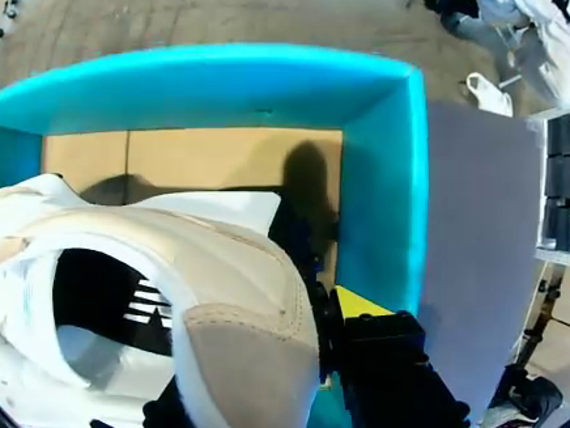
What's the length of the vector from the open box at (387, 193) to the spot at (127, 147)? Approximately 23.9 centimetres
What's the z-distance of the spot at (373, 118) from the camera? Approximately 16.0 centimetres
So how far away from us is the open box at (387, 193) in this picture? Approximately 14.5 centimetres
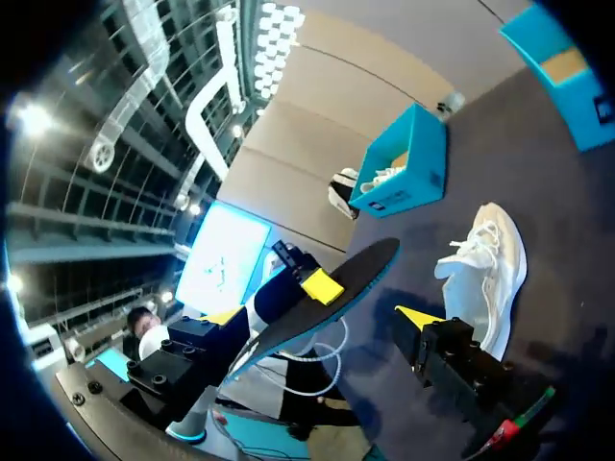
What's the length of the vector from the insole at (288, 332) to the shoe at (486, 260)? Approximately 24.8 centimetres
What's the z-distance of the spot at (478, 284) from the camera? Approximately 20.6 centimetres
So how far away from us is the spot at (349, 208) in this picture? Approximately 195.1 centimetres
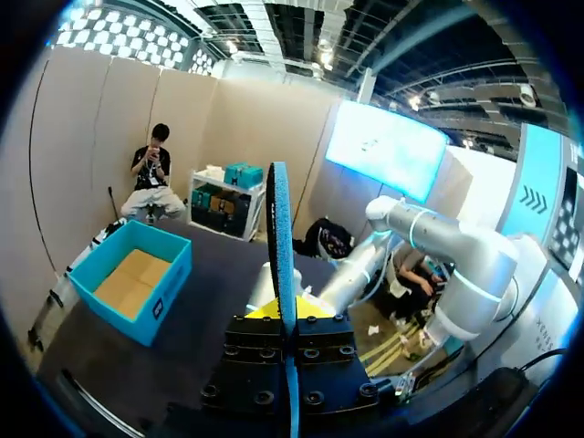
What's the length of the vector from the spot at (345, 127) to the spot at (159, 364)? Approximately 198.9 centimetres
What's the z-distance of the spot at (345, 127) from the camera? Approximately 158.8 centimetres
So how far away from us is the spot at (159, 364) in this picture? Approximately 31.2 centimetres
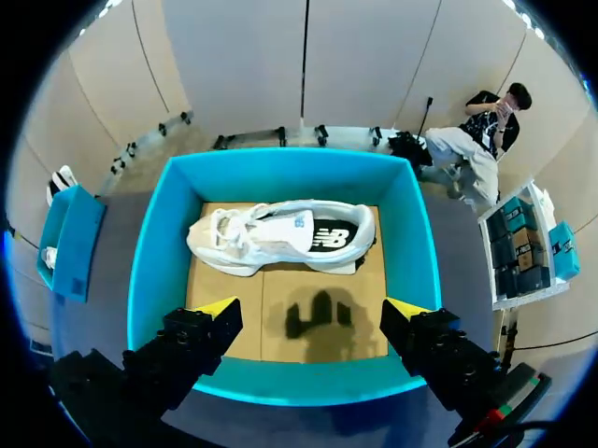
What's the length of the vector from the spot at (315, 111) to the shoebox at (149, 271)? Approximately 146.8 centimetres
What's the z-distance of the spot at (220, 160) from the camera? Approximately 25.3 centimetres
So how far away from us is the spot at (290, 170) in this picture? Approximately 28.3 centimetres
